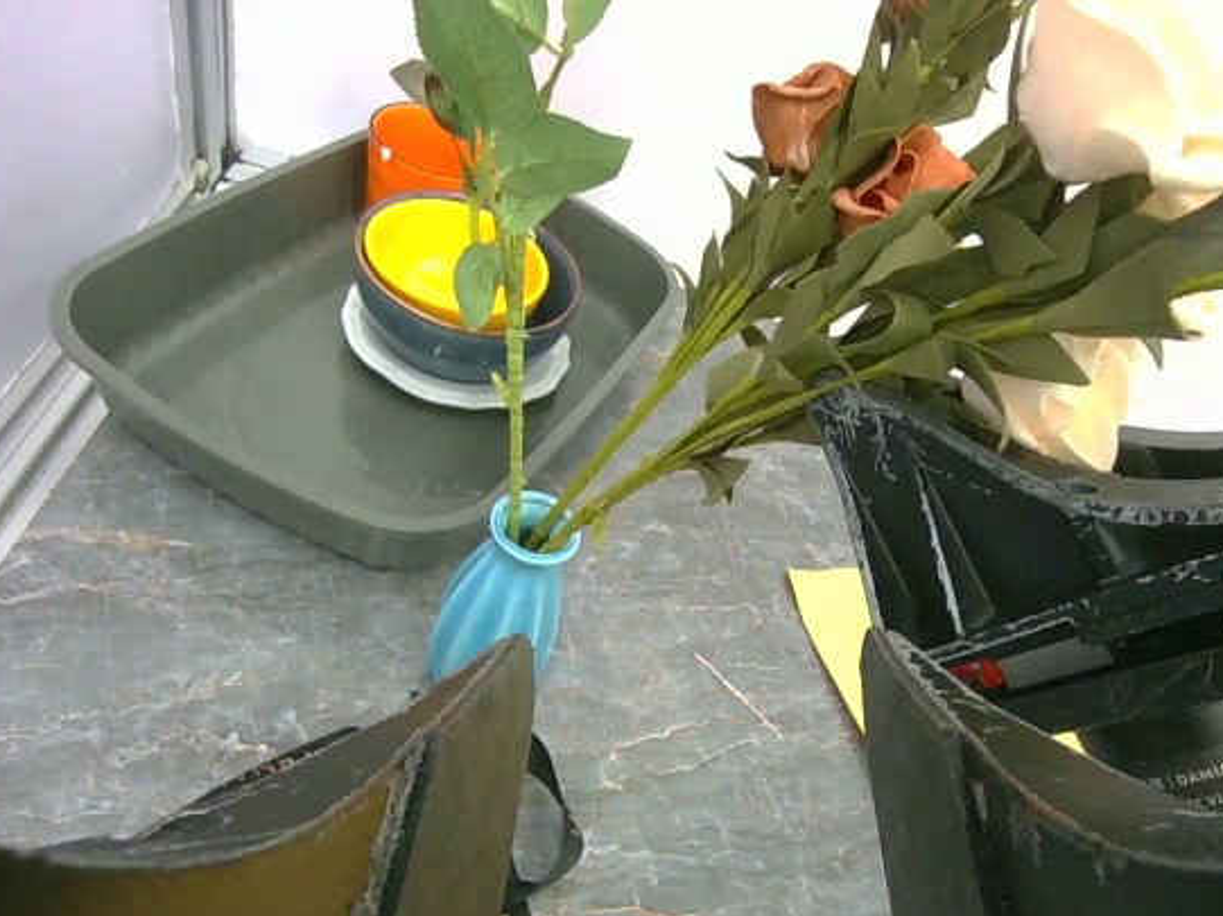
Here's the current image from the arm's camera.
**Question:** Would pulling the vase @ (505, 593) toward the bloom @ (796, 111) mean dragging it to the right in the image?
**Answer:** yes

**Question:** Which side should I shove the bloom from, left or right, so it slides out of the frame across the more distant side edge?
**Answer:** right

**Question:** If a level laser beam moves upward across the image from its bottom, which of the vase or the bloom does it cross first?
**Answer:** the vase

